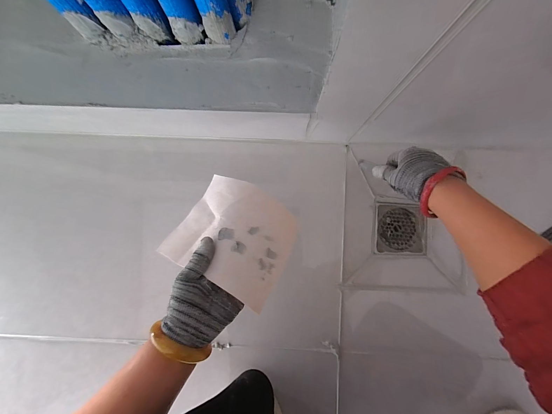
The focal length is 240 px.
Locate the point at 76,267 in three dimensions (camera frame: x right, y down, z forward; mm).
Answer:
(-377, 114, 460)

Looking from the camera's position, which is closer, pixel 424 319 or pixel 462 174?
pixel 462 174

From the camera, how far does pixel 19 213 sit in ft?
1.510

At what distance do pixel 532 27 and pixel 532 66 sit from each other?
0.215 feet

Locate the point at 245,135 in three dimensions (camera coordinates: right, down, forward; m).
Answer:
(-0.056, -0.132, 0.453)

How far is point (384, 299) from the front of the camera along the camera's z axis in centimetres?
78.3

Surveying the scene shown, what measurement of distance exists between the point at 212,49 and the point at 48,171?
382mm

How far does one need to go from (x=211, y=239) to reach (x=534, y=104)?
631 millimetres

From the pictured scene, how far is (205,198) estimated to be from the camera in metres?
0.381

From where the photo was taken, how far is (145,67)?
0.341m

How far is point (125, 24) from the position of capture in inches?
12.34

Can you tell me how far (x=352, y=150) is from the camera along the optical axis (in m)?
0.465

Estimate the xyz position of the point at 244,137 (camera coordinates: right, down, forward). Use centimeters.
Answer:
(-5.9, -13.0, 45.5)

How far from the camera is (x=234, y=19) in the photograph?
1.055 ft

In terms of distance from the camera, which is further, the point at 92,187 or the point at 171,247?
the point at 92,187

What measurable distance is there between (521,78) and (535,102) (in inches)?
2.03

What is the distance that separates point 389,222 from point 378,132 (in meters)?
0.171

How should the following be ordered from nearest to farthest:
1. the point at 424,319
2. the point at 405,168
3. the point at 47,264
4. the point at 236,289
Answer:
the point at 236,289
the point at 405,168
the point at 47,264
the point at 424,319

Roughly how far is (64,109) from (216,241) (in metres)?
0.304

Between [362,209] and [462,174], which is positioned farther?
[362,209]

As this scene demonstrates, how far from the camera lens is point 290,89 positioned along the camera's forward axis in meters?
0.338

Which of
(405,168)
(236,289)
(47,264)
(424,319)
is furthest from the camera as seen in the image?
(424,319)

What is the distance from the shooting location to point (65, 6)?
0.291 metres
